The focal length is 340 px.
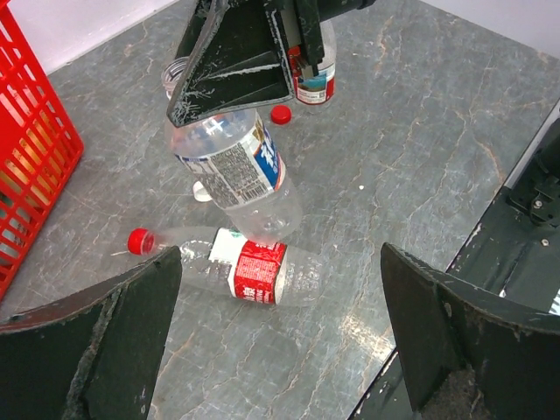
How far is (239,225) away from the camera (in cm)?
32.8

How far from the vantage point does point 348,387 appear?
1.181 feet

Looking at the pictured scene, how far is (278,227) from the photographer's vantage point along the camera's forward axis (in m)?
0.344

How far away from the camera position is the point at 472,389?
3.08 inches

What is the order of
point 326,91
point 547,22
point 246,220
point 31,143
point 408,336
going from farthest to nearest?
point 547,22 → point 326,91 → point 31,143 → point 246,220 → point 408,336

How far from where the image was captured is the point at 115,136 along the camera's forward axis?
0.526 m

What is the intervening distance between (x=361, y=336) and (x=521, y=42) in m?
0.636

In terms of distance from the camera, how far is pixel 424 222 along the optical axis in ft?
1.485

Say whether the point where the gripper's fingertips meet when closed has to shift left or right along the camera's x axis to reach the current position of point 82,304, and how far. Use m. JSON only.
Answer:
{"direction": "left", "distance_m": 0.048}

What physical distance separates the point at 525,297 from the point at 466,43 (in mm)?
479

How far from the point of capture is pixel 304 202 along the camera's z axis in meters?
0.468

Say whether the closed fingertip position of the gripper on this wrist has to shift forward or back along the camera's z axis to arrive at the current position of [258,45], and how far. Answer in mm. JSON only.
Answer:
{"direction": "forward", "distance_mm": 44}

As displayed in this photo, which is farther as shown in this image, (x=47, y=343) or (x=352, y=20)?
(x=352, y=20)

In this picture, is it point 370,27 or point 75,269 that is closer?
point 75,269

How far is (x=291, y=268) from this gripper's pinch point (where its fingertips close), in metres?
0.219

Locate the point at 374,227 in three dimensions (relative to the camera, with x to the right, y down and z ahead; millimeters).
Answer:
(116, 22, 449)

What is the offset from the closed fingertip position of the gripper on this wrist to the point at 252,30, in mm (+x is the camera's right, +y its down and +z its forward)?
(-16, -119, 37)

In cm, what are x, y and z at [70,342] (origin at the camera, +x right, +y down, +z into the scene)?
(-4.5, 2.8, 7.1)

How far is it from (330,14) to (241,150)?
4.00 inches

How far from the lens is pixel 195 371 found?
0.367 metres

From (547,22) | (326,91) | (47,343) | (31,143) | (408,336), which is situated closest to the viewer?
(47,343)

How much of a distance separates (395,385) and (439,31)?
0.631m

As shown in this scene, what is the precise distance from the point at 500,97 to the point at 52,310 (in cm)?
67.2

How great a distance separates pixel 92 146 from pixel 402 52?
1.804ft

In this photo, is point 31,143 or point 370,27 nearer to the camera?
point 31,143

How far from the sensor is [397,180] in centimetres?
48.5

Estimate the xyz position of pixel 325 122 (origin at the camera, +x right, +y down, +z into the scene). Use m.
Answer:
(0.064, -0.138, 0.538)
